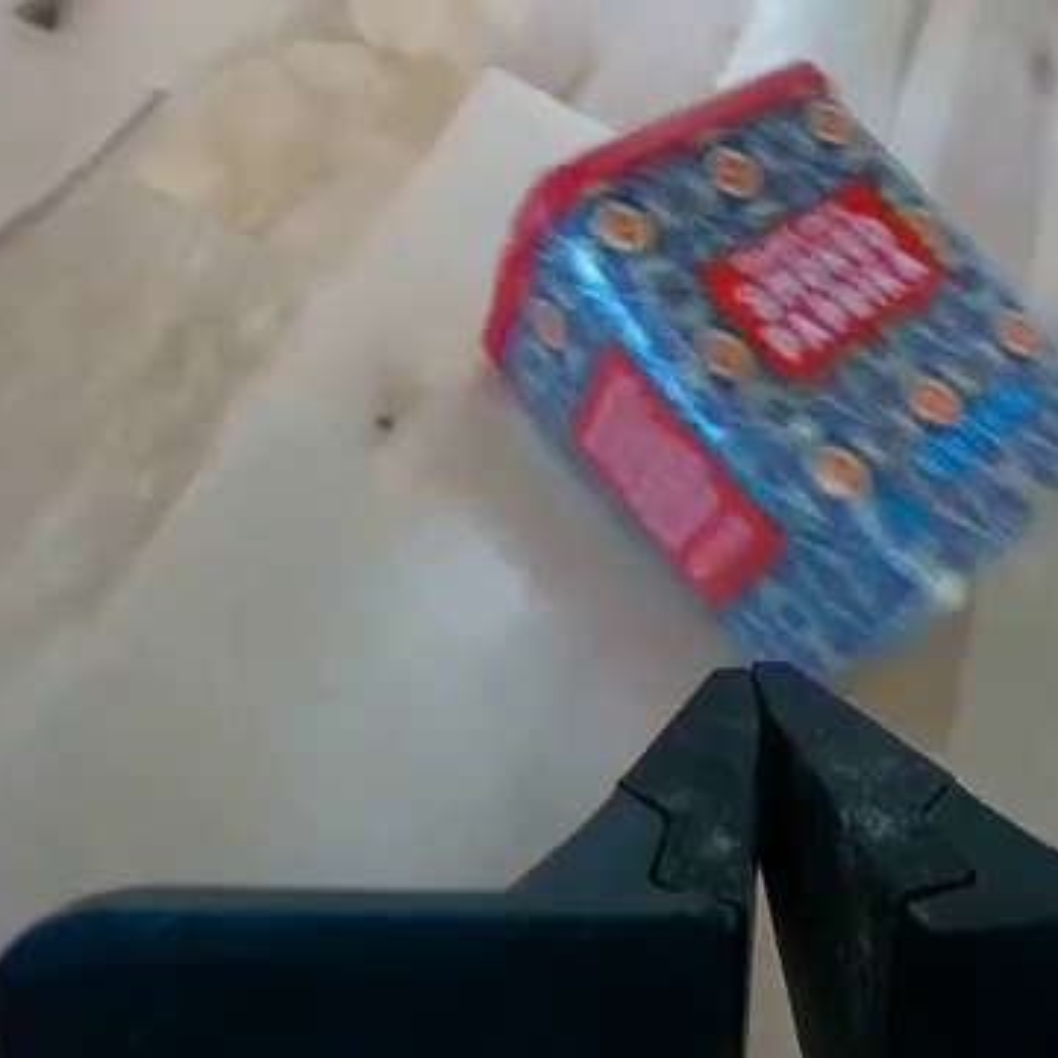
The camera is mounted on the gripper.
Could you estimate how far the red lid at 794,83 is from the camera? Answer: It's 15 cm away.
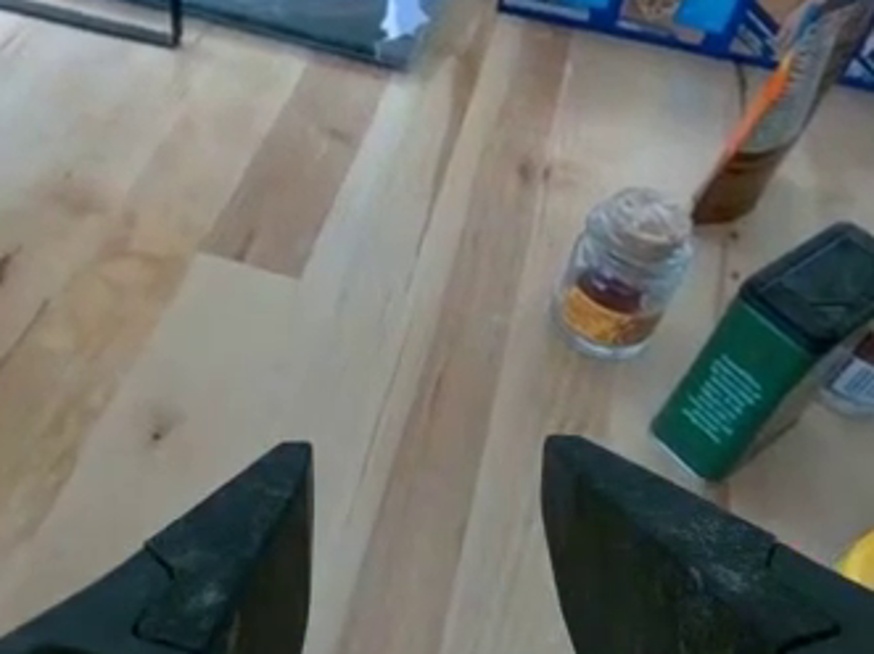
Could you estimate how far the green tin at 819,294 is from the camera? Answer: It's 26 cm away.
